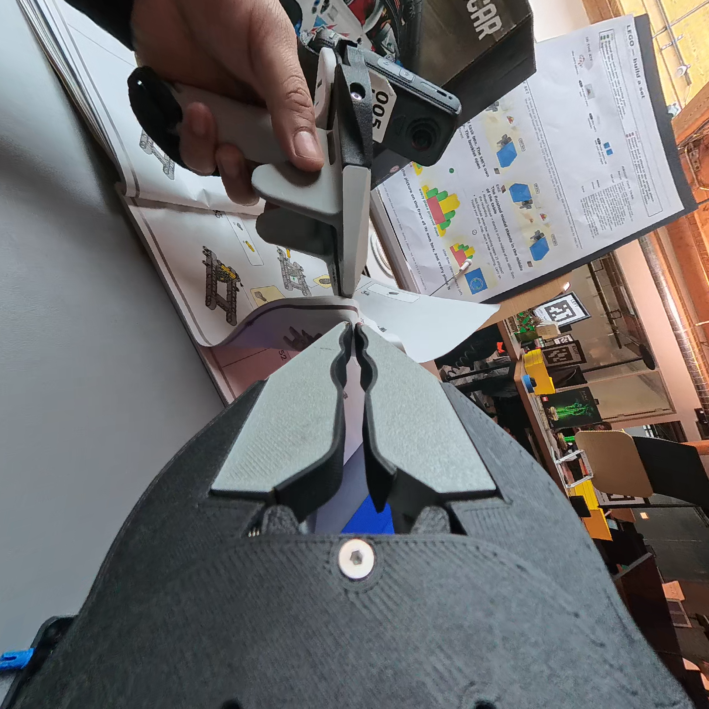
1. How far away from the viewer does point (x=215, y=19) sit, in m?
0.143
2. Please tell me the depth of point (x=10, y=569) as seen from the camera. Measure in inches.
4.7
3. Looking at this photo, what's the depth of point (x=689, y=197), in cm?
45.4
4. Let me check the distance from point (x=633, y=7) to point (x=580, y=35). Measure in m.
6.458
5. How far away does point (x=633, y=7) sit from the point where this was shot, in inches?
155.7
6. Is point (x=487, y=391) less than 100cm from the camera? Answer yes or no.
no
